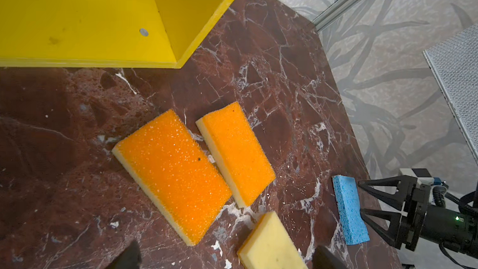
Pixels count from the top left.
If the robot clears objects from right to left in the image, which does it pick first, the light blue sponge located at (344, 183) or the orange sponge located at (165, 160)? The light blue sponge
From the camera's view, which way should the gripper move to reach the light blue sponge located at (344, 183): right or left? Right
In a depth map where nearer surfaces are rendered brighter, which of the orange sponge located at (165, 160) or the light blue sponge located at (344, 183) would appear brighter? The orange sponge
